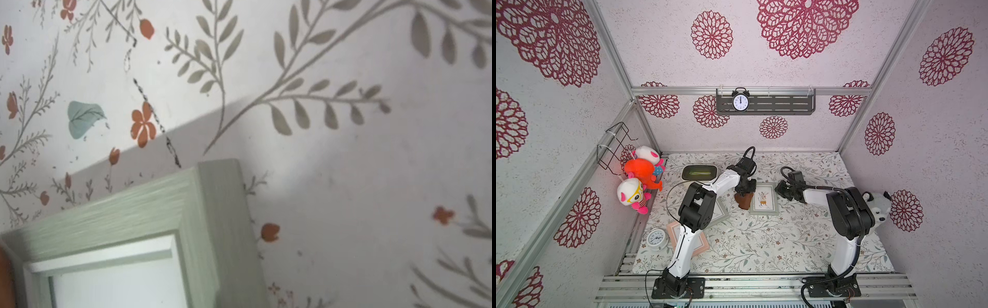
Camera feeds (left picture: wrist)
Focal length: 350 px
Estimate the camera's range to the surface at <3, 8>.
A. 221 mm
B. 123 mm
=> A
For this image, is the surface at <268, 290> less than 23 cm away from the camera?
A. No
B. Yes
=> B
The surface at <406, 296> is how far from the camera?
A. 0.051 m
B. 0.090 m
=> B
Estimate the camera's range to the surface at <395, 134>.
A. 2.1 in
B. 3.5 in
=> B
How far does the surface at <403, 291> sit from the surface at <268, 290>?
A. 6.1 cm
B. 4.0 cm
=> B
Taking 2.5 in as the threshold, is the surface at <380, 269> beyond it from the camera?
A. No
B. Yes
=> B
